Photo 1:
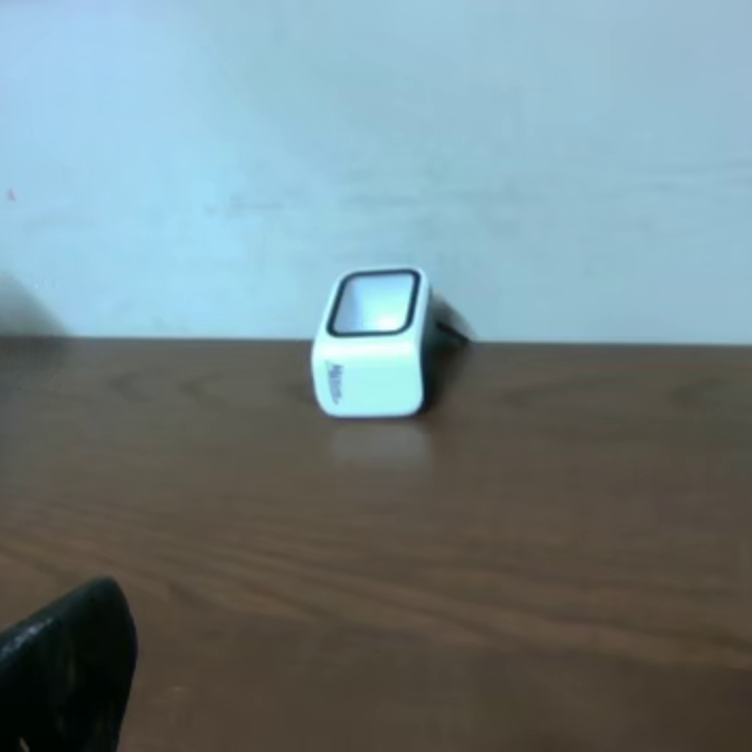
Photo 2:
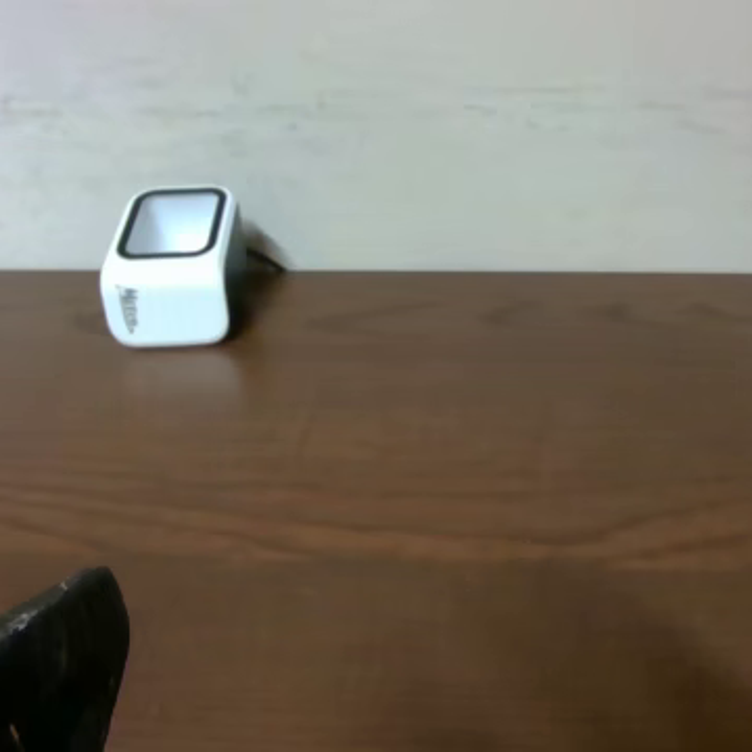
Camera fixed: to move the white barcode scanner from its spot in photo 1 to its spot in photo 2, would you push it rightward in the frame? no
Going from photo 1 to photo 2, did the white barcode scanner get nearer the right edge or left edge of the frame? left edge
